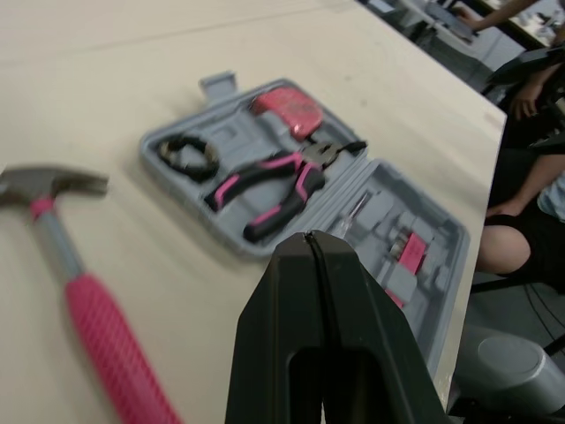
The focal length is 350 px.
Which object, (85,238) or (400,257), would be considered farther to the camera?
(400,257)

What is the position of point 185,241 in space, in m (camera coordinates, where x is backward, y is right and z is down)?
(-0.208, -0.056, 0.016)

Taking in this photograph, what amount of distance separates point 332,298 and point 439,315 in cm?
21.6

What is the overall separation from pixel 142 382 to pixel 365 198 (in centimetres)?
20.9

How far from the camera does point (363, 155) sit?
32.0cm

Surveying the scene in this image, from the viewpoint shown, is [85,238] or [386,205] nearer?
[85,238]

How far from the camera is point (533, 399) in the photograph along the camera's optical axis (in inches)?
13.28

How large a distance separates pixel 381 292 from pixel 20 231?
18.8cm

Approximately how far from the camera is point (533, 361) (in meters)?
0.359

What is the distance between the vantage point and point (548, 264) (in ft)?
2.830

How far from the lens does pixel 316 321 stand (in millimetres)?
61

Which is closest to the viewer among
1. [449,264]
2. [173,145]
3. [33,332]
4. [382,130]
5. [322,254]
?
[322,254]

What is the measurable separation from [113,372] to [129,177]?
0.114m

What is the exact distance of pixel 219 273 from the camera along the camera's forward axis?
0.672 ft

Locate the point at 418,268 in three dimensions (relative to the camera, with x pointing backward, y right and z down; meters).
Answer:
(-0.270, 0.109, 0.042)

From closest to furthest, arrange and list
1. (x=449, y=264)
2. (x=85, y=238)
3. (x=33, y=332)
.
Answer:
(x=33, y=332), (x=85, y=238), (x=449, y=264)

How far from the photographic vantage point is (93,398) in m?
0.149

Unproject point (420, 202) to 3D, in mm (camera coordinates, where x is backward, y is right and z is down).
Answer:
(-317, 130, -12)

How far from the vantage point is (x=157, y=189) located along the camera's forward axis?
0.220 meters

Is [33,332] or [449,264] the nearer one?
[33,332]

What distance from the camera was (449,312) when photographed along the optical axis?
0.252m

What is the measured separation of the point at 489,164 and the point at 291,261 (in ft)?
1.600

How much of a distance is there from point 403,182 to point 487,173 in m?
0.200
